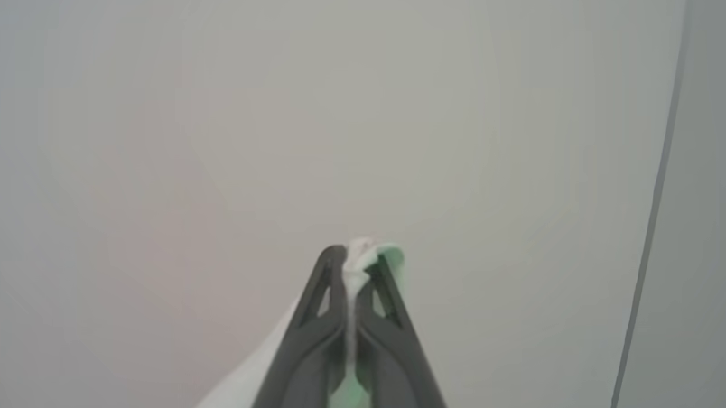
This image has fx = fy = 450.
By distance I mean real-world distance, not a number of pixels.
How far from point (317, 145) is point (149, 343)? Roughly is fine. Answer: About 23 centimeters
Let me know the depth of point (317, 145). Roughly is fine. Answer: About 36 centimeters
How far does point (87, 26) lie from the point of view of this shot? Roughly is fine. Answer: About 35 centimeters
Give me the depth of point (53, 278). Roughly is fine. Answer: About 38 centimeters
Judging from the image, how far is point (87, 26) from point (53, 278)? Roughly is fine. Answer: About 22 centimeters
Please report the distance between the lens and point (234, 160). Roughly is fine. Answer: About 36 centimeters
Tell me if point (149, 343) is beyond 90 centimeters from the camera. Answer: No
I want to know how far point (319, 62) is from the camera. Roughly is fine. Answer: About 35 centimeters
